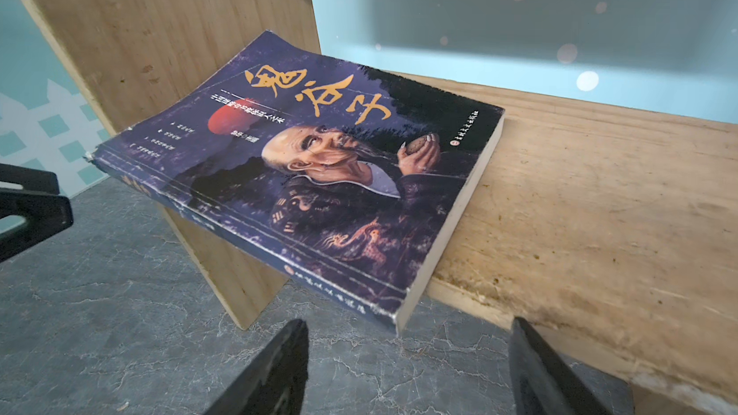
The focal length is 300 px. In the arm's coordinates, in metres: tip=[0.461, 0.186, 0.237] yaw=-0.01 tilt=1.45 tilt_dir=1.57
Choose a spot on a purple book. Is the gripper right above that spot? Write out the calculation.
Purple book: pixel (311, 173)
Going straight down, the gripper lands at: (404, 340)
Error right in the picture ≈ -0.047 m
Error up in the picture ≈ 0.077 m
Picture right, in the arm's axes = (cos(yaw), sin(yaw)) = (cos(-0.01), sin(-0.01)) = (1.000, -0.010)
Picture up, in the arm's axes = (-sin(yaw), cos(yaw)) = (0.010, 1.000)
Move = error right · picture right + error up · picture up = -0.047 · (1.000, -0.010) + 0.077 · (0.010, 1.000) = (-0.046, 0.077) m
Goal = tip + move = (0.461, 0.186) + (-0.046, 0.077) = (0.415, 0.263) m
Distance to move = √((-0.046)² + 0.077²) = 0.090 m
Lined up (within 0.02 m)? 0.090 ≥ 0.02, so no
